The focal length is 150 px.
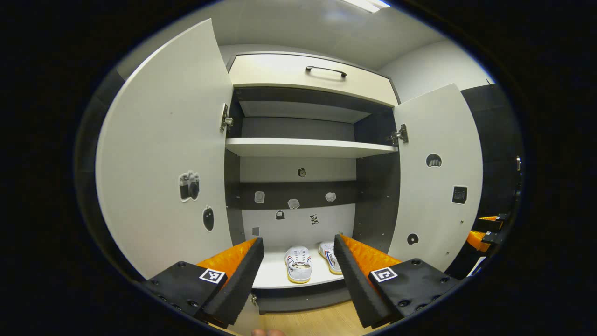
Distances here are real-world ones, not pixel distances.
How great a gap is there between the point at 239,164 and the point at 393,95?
63.4 centimetres

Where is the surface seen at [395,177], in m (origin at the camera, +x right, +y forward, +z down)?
(0.308, 0.400, 0.023)

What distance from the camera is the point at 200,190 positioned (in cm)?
16.8

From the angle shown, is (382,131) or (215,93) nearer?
(215,93)

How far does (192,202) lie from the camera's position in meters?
0.142

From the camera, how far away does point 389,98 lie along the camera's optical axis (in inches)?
14.58

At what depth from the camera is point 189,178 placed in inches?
5.54

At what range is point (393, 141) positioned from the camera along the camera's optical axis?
1.325ft

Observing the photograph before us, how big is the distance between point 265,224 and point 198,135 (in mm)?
500

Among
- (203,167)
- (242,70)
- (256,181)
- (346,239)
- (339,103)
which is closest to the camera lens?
(346,239)

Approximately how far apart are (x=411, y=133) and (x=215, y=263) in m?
0.499

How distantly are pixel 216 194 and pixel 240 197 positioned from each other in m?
0.321

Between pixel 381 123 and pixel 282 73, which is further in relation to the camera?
pixel 381 123

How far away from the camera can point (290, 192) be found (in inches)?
22.83

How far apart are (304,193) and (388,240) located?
38.6 centimetres

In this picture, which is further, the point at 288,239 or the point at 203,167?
the point at 288,239

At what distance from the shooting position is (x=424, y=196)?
28.0 cm

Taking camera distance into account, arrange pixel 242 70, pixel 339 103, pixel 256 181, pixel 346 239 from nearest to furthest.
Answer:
pixel 346 239
pixel 242 70
pixel 339 103
pixel 256 181

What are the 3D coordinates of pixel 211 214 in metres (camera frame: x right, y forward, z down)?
(-0.135, 0.194, 0.078)

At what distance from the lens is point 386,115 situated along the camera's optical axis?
41.9 centimetres

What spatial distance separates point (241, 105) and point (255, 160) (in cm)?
23.5

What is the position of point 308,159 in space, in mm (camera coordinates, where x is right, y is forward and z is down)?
(40, 591, -49)

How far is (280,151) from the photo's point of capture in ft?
1.471
